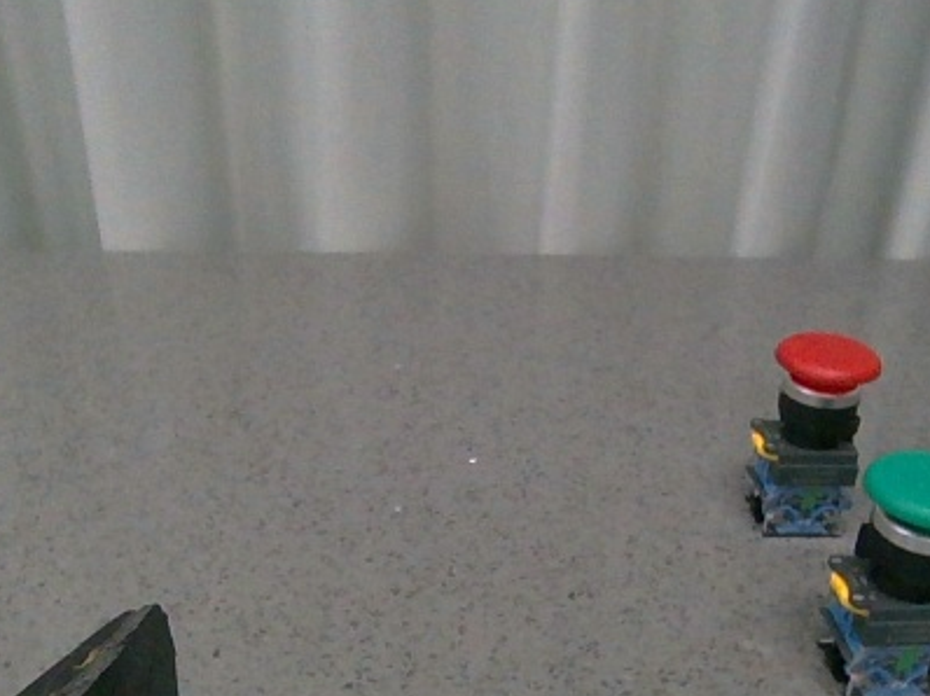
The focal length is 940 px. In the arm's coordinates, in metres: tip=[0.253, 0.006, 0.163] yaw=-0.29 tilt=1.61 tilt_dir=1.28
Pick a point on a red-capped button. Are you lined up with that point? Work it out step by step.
Red-capped button: at (826, 360)
Going straight down, the gripper lands: below the picture
Gap right in the picture ≈ 0.130 m
Gap up in the picture ≈ 0.238 m
Picture right, in the arm's axes = (cos(yaw), sin(yaw)) = (cos(-0.29), sin(-0.29)) = (0.958, -0.286)
Picture up, in the arm's axes = (-sin(yaw), cos(yaw)) = (0.286, 0.958)
Move = gap right * picture right + gap up * picture up = 0.130 * (0.958, -0.286) + 0.238 * (0.286, 0.958) = (0.193, 0.191) m
Goal = tip + move = (0.253, 0.006) + (0.193, 0.191) = (0.446, 0.197) m
Length of the move = sqrt(0.193^2 + 0.191^2) = 0.272 m
Lined up (within 0.02 m)? 0.272 >= 0.02, so no
